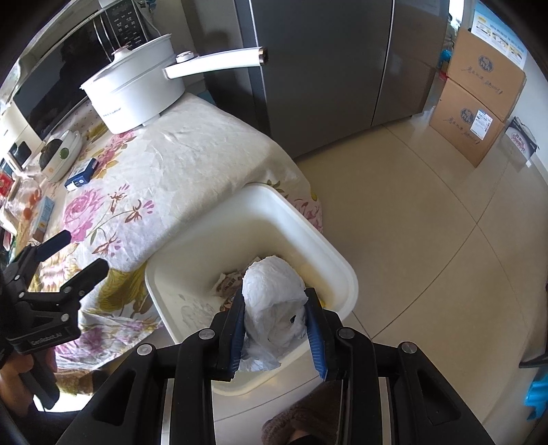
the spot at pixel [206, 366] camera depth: 6.2 cm.
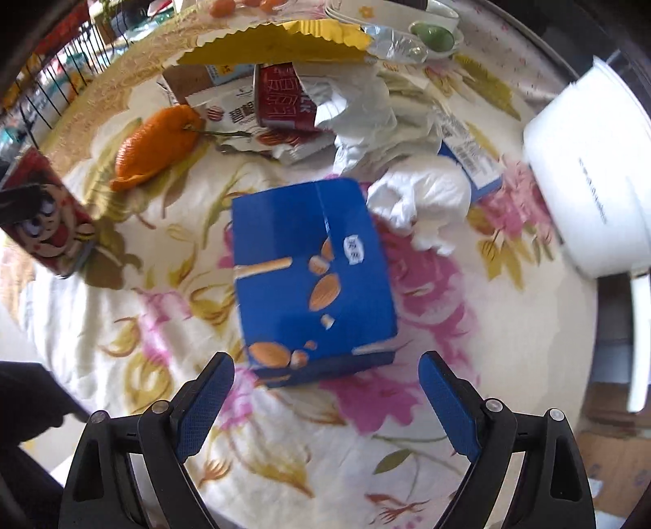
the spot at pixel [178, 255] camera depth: 11.5 cm.
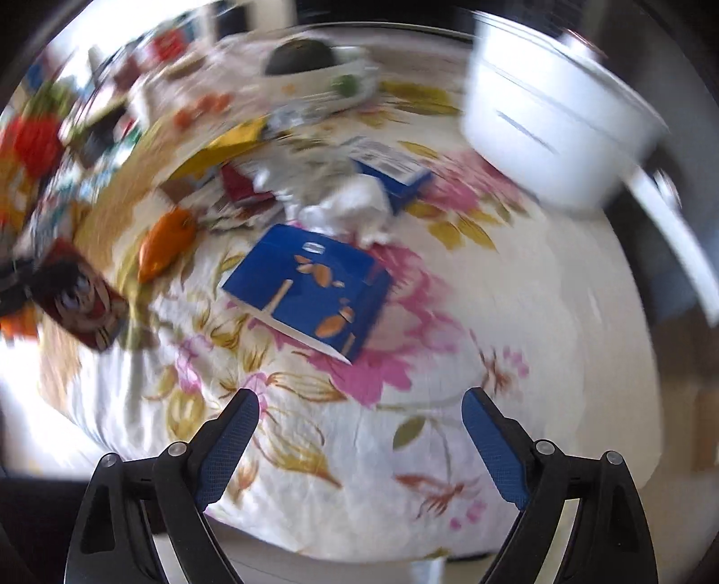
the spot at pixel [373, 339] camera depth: 18.2 cm.
